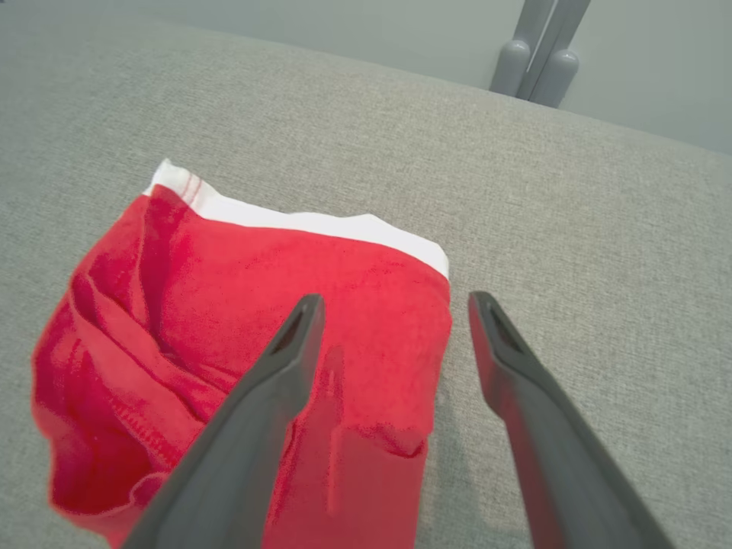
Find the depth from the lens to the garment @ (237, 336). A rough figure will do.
16 cm.

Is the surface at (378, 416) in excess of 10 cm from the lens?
Yep.

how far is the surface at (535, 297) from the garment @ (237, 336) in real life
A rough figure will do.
16 cm.

